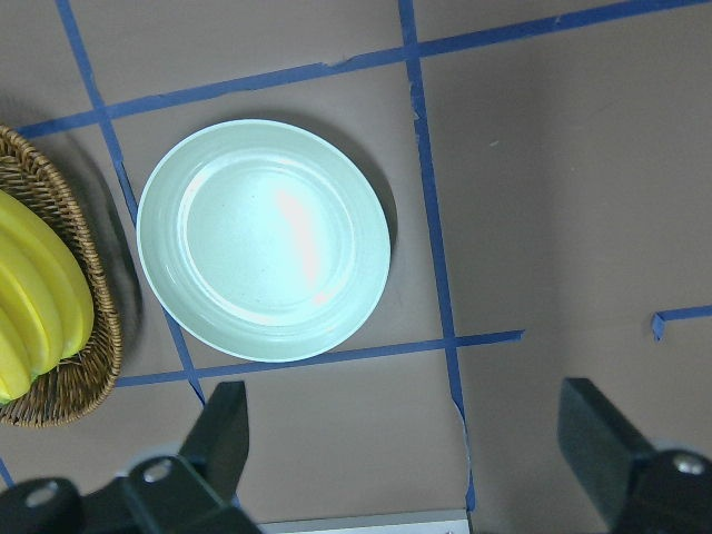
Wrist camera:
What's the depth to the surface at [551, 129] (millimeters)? 377 mm
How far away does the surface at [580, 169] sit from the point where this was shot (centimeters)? 38.6 cm
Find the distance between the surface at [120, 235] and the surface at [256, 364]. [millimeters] 160 mm
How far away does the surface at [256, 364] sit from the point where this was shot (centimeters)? 47.0 cm
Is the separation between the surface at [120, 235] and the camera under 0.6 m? yes
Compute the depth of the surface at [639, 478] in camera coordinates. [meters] 0.103 m
